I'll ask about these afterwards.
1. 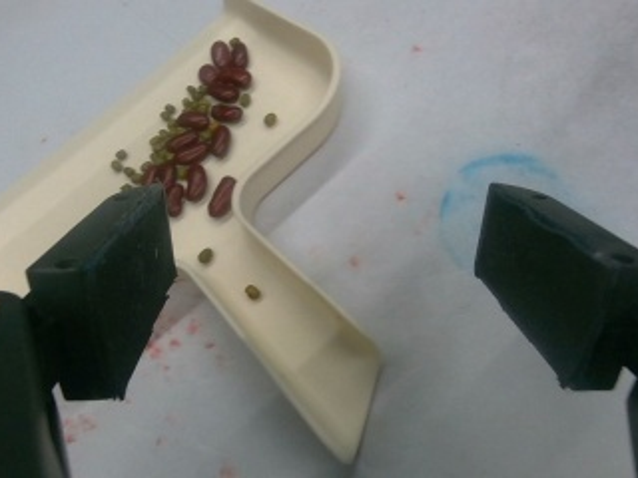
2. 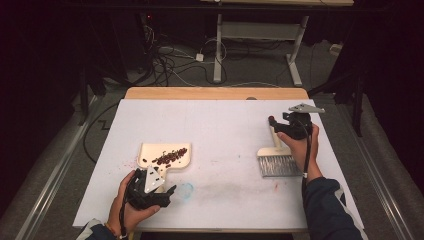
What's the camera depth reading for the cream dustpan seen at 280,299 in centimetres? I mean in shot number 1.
approx. 14.7cm
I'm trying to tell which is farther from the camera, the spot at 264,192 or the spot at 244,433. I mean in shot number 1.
the spot at 264,192
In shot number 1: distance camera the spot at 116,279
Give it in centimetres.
approx. 7.8cm
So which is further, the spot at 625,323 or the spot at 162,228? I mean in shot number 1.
the spot at 162,228
